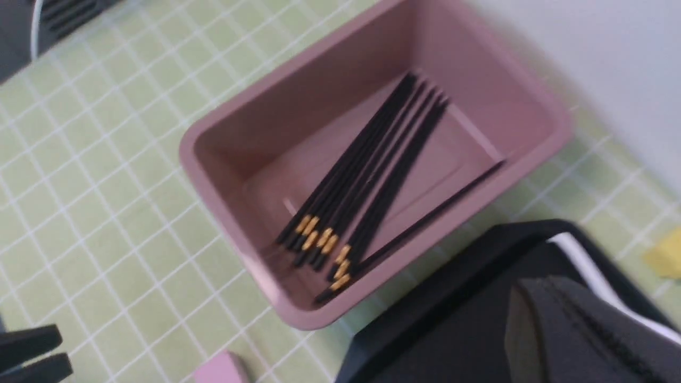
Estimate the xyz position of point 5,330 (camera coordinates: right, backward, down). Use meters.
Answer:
(-0.327, -0.469, 0.132)

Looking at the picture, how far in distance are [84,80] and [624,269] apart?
0.60m

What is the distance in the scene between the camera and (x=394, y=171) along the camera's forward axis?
48.3 centimetres

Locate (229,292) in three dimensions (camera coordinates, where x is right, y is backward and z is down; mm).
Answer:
(-106, -459, 93)

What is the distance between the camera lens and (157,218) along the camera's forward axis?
495 mm

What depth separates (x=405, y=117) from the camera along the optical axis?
0.51m

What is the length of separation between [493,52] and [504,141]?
90 mm

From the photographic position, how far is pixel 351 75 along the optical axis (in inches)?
18.84

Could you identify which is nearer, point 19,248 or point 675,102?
point 675,102

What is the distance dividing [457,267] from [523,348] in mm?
341

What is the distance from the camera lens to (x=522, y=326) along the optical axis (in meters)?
0.11

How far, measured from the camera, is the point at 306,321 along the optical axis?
36.0 cm

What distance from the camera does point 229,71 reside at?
0.55 meters

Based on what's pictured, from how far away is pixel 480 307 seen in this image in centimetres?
42.7

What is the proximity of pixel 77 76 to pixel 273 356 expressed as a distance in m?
0.40

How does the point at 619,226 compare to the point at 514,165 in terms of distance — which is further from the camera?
the point at 619,226

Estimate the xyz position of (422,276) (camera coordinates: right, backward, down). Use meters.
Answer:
(0.076, -0.445, 0.076)

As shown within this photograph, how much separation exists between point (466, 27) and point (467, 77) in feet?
0.17

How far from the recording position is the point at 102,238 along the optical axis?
1.621 feet

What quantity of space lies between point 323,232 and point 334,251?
0.87 inches

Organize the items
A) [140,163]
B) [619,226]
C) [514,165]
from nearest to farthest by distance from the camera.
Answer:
[514,165]
[619,226]
[140,163]

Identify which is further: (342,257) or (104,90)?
(104,90)

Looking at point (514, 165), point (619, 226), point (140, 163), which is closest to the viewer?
point (514, 165)
